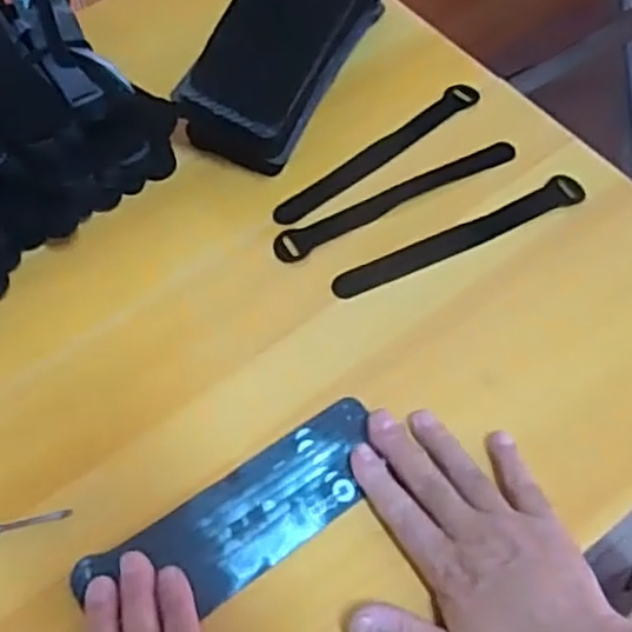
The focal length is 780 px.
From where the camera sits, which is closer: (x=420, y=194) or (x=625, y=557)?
(x=420, y=194)

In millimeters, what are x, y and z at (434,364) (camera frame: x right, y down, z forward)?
(77, 31, 513)

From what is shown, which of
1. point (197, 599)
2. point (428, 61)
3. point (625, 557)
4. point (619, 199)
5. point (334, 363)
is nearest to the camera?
point (197, 599)

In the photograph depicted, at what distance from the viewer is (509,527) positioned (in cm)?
43.8

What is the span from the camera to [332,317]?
0.525 meters

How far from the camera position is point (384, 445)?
1.552 feet

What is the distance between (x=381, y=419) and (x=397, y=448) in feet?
0.066

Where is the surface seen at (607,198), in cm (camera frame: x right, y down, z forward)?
(20.8, -8.5, 56.6)

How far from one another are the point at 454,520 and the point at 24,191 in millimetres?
344

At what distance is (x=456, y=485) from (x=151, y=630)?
7.34 inches

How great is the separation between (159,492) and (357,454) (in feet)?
0.398

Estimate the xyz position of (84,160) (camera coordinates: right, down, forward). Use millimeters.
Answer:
(-163, -109, 531)

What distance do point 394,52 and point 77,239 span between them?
30.5cm

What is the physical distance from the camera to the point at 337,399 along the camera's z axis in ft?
1.643

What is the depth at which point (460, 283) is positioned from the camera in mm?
543

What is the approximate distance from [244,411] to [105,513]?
10.4cm

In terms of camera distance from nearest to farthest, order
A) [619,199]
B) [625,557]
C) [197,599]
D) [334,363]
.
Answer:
[197,599], [334,363], [619,199], [625,557]

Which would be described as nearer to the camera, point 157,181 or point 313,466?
point 313,466

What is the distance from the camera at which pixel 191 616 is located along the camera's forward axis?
0.425 m

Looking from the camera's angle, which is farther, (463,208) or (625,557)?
(625,557)

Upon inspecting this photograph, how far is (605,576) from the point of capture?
944 mm

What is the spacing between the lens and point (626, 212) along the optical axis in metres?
0.560

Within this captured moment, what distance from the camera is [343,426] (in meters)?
0.488
